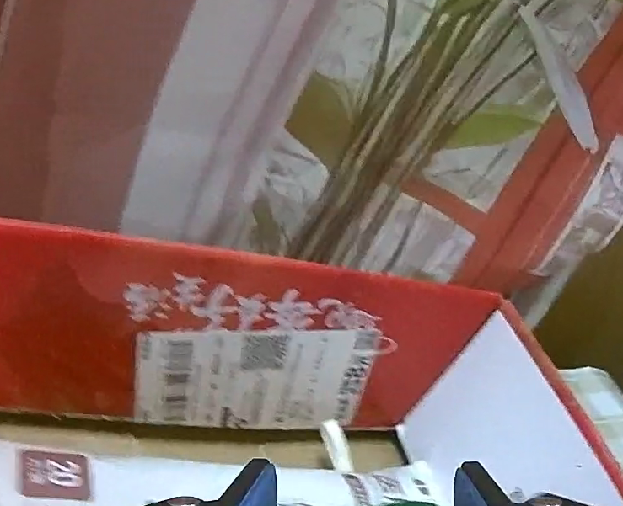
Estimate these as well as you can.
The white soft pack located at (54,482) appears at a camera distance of 215 millimeters.
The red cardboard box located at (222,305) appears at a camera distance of 292 millimeters.
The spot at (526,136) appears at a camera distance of 456 millimeters.
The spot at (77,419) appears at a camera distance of 312 millimeters.
